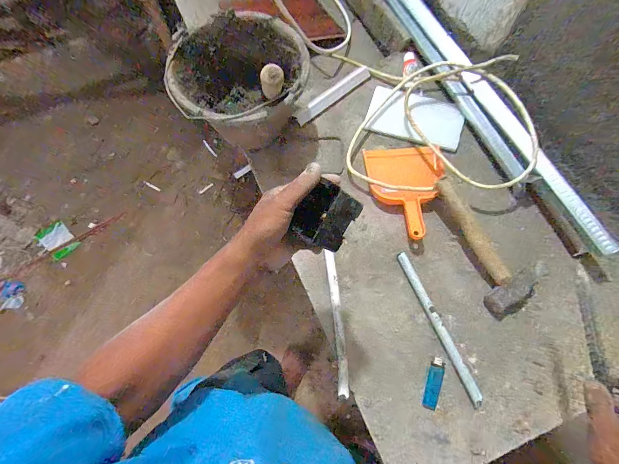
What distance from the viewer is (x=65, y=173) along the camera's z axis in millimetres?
1432

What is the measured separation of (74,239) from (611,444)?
171.6cm

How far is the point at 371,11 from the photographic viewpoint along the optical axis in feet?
2.591

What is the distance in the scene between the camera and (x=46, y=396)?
25.3 cm

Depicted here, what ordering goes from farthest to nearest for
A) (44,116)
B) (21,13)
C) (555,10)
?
(44,116) → (21,13) → (555,10)

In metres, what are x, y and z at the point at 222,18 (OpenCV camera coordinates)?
(-0.165, -0.402, 0.582)

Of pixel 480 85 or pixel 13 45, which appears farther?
pixel 13 45

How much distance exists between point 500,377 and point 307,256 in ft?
1.306

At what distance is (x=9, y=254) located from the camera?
1285mm

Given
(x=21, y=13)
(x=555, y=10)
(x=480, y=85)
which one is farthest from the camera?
(x=21, y=13)

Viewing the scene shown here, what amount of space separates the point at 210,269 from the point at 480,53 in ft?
2.391

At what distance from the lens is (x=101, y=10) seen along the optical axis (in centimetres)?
134.0

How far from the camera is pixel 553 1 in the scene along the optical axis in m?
0.512

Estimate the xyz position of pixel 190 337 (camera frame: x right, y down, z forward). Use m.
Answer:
(-0.125, 0.111, 0.325)

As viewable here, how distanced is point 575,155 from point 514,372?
1.342ft

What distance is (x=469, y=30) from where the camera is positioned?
679 mm

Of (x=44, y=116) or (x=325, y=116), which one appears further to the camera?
(x=44, y=116)

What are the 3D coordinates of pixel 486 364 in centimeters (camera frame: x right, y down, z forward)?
(30.8, 23.1, 53.6)

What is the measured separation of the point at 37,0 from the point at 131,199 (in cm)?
81.8

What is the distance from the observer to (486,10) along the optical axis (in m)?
0.624

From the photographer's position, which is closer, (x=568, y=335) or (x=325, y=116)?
(x=568, y=335)

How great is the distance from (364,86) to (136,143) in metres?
1.253

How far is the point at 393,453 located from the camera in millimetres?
507
